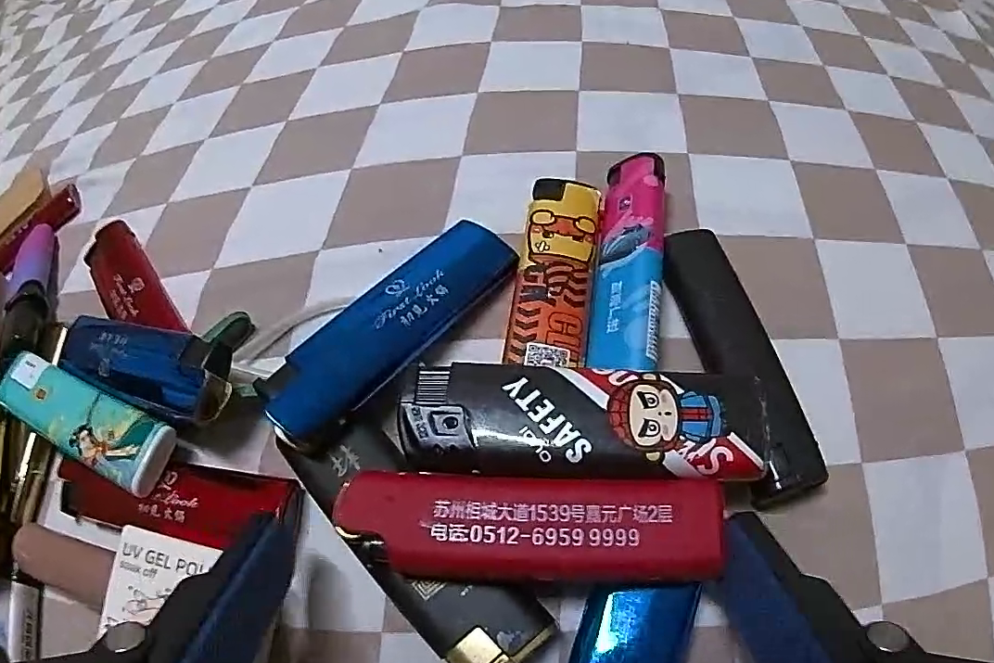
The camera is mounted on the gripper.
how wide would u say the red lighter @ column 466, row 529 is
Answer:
21 mm
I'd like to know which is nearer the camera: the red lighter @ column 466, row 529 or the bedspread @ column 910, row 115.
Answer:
the red lighter
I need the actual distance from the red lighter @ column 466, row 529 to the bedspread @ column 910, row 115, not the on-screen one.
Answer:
256 mm
